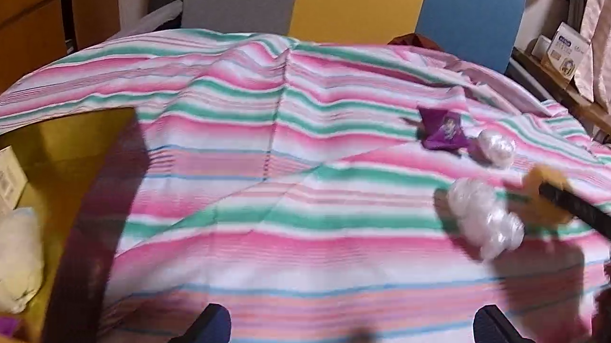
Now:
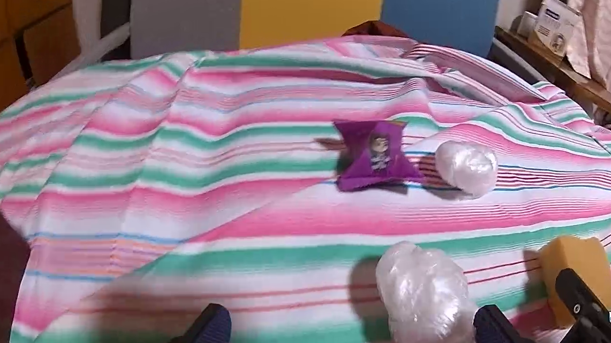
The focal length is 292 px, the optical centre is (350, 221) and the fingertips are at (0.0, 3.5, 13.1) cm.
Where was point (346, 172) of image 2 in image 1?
[427, 138]
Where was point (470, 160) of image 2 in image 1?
[501, 141]
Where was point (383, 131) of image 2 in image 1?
[452, 115]
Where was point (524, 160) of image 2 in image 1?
[531, 154]
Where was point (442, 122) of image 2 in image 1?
[477, 120]
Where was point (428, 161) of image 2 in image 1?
[473, 140]
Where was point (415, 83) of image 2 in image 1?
[458, 90]
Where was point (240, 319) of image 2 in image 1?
[376, 208]
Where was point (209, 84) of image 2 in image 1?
[305, 64]
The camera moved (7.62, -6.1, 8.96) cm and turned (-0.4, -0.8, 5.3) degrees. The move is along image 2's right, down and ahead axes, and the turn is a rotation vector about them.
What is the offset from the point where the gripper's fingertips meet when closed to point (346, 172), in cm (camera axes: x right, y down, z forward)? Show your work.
Same point in image 1: (427, 138)
Lens distortion: too large to triangulate
Estimated depth ≈ 18.5 cm
Right of the camera = (x - centre x) × depth / focal length = (346 - 350) × 18.5 / 292 = -0.3 cm
Down from the camera = (y - centre y) × depth / focal length = (172 - 221) × 18.5 / 292 = -3.1 cm
Offset = (right, down, depth) - fingertips = (-0.3, -3.1, 18.5) - (0.0, 3.5, 13.1) = (-0.3, -6.6, 5.4) cm
Between the fingers? no
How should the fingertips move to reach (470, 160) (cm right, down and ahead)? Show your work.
Same point in image 1: (501, 141)
Lens distortion: too large to triangulate
Estimated depth ≈ 19.3 cm
Right of the camera ≈ 8.5 cm
Down from the camera ≈ -4.3 cm
Offset = (right, down, depth) - fingertips = (8.5, -4.3, 19.3) - (0.0, 3.5, 13.1) = (8.5, -7.8, 6.2) cm
Between the fingers? no
